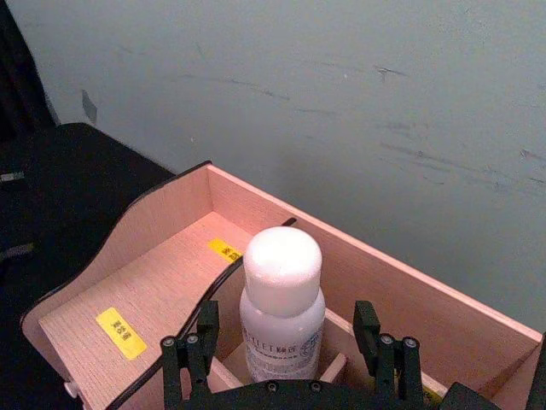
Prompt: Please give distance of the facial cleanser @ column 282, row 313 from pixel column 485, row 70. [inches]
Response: around 7.8 inches

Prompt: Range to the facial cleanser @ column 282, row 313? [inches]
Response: around 5.9 inches

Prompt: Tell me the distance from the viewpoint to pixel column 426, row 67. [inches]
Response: around 9.2 inches

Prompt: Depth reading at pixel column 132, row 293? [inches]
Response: around 10.4 inches

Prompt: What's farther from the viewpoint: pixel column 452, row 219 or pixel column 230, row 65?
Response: pixel column 230, row 65

